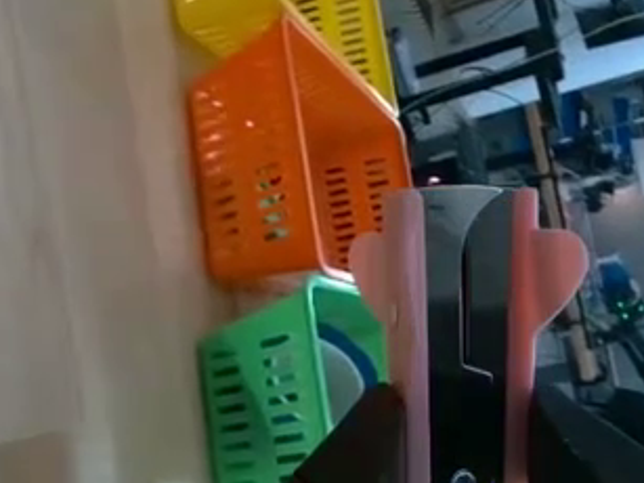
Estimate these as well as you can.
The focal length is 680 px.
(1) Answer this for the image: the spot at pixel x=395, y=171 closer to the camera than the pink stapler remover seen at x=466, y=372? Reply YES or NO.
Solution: NO
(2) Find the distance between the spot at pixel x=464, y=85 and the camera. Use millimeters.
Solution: 3237
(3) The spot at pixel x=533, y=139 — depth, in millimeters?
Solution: 2803
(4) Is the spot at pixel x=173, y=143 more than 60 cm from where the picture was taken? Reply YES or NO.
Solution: NO
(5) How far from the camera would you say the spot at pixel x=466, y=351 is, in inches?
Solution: 3.8
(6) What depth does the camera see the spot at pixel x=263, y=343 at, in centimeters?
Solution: 25.8
